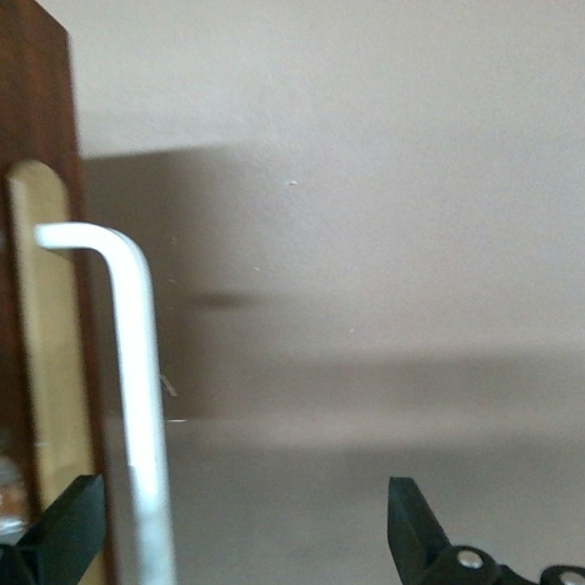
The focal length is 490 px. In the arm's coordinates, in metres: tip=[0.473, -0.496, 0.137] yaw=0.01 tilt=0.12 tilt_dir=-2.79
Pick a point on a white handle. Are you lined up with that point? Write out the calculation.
White handle: pixel (130, 278)
Going straight down, the gripper lands at: (287, 375)
Gap right in the image ≈ -0.035 m
Gap up in the image ≈ 0.072 m
Image right, in the arm's axes = (cos(yaw), sin(yaw)) = (cos(0.01), sin(0.01)) = (1.000, 0.010)
Image up, in the arm's axes = (-sin(yaw), cos(yaw)) = (-0.010, 1.000)
Move = gap right · image right + gap up · image up = -0.035 · (1.000, 0.010) + 0.072 · (-0.010, 1.000) = (-0.036, 0.072) m
New position = tip + move = (0.473, -0.496) + (-0.036, 0.072) = (0.437, -0.424) m
Length of the move = √((-0.036)² + 0.072²) = 0.080 m
Lined up (within 0.02 m)? 0.080 ≥ 0.02, so no
